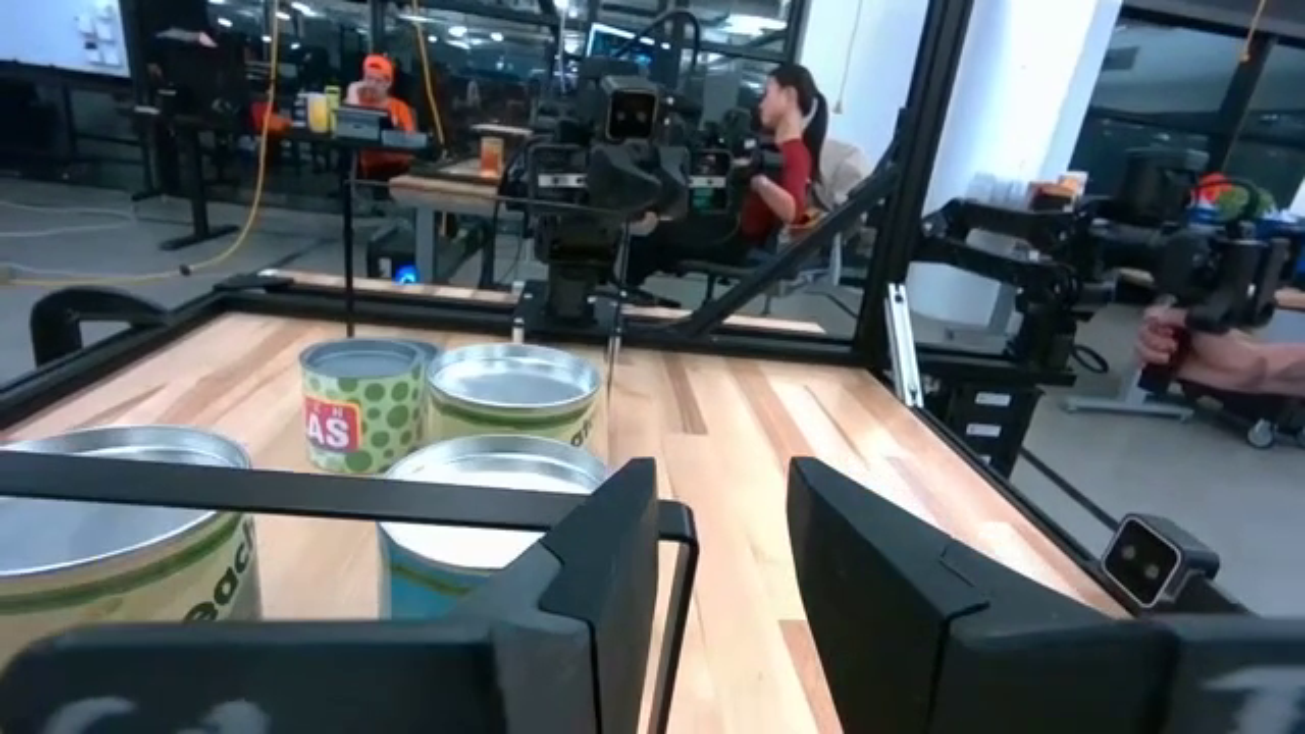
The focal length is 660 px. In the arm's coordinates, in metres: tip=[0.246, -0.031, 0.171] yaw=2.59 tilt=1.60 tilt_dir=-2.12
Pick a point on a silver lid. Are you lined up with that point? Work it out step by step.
Silver lid: pixel (56, 533)
Spot straight below the gripper: below the image
Offset right in the image ≈ -0.133 m
Offset up in the image ≈ 0.021 m
Image right, in the arm's axes = (cos(yaw), sin(yaw)) = (cos(2.59), sin(2.59)) = (-0.852, 0.524)
Image up, in the arm's axes = (-sin(yaw), cos(yaw)) = (-0.524, -0.852)
Move = offset right × image right + offset up × image up = -0.133 × (-0.852, 0.524) + 0.021 × (-0.524, -0.852) = (0.102, -0.088) m
New position = tip + move = (0.246, -0.031) + (0.102, -0.088) = (0.348, -0.119) m
Distance to move = √(0.102² + (-0.088)²) = 0.135 m
Lined up (within 0.02 m)? 0.135 ≥ 0.02, so no
